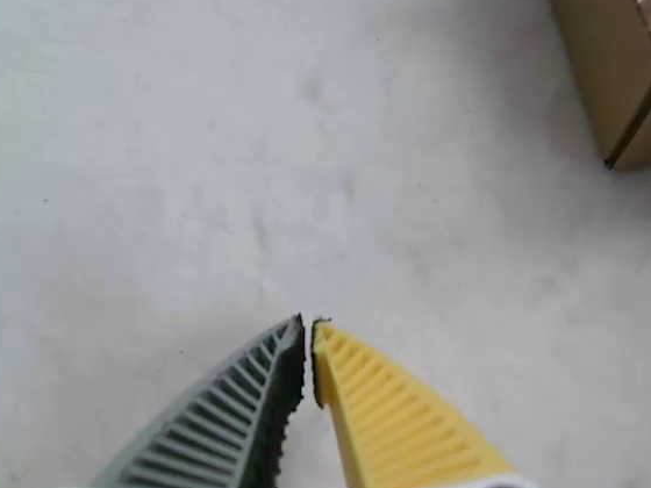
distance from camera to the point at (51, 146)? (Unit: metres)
~0.233 metres
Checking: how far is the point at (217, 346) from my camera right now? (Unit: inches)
~7.1 inches
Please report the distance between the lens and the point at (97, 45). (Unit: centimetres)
~25.2 centimetres
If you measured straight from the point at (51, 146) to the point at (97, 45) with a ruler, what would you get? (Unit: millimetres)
~56 millimetres
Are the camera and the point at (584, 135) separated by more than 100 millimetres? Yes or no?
yes
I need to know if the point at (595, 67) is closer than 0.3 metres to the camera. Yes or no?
yes
